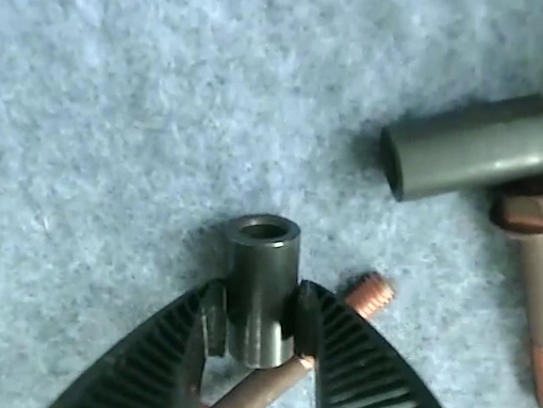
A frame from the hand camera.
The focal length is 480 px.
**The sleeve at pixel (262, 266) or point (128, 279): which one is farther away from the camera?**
Point (128, 279) is the more distant one.

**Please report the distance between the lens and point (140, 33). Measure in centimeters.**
It's about 10.5 centimeters away.

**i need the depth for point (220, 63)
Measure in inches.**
Maybe 4.2 inches.

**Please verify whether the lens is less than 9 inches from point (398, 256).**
Yes.

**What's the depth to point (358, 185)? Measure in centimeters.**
Point (358, 185) sits about 11.9 centimeters away.

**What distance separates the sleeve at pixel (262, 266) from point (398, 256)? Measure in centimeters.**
Somewhere around 4.1 centimeters.

